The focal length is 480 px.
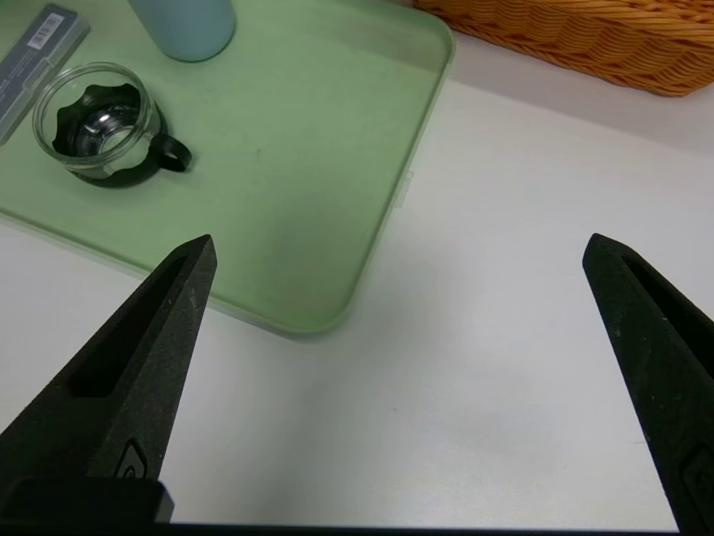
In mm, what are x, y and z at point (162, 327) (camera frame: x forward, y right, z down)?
(87, -35, 11)

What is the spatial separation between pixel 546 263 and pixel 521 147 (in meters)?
0.090

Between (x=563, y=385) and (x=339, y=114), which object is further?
(x=339, y=114)

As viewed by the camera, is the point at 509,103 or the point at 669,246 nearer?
the point at 669,246

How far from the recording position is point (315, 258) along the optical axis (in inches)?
12.85

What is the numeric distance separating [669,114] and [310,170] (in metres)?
0.268

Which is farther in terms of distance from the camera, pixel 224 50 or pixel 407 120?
pixel 224 50

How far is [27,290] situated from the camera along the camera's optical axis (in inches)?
12.89

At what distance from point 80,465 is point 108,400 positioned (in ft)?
0.038

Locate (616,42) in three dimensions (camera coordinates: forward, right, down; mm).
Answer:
(317, 171, -149)

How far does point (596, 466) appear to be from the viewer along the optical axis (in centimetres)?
28.2

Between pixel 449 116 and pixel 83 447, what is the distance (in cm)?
34.3

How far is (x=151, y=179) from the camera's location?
13.72 inches

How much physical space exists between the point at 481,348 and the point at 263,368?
13.9 centimetres

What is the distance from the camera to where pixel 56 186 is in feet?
1.146

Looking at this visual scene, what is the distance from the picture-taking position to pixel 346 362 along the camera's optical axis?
30.6cm

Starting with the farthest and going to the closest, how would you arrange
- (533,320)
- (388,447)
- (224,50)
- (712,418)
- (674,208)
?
(224,50)
(674,208)
(533,320)
(388,447)
(712,418)

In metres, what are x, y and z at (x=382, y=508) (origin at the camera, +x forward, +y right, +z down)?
(0.278, 0.015, 0.139)

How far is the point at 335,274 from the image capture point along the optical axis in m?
0.323

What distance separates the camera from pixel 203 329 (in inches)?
12.42

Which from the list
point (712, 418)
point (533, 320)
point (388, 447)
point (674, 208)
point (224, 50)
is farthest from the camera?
point (224, 50)

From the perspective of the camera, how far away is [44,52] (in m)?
0.369

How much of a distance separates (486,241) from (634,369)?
237mm
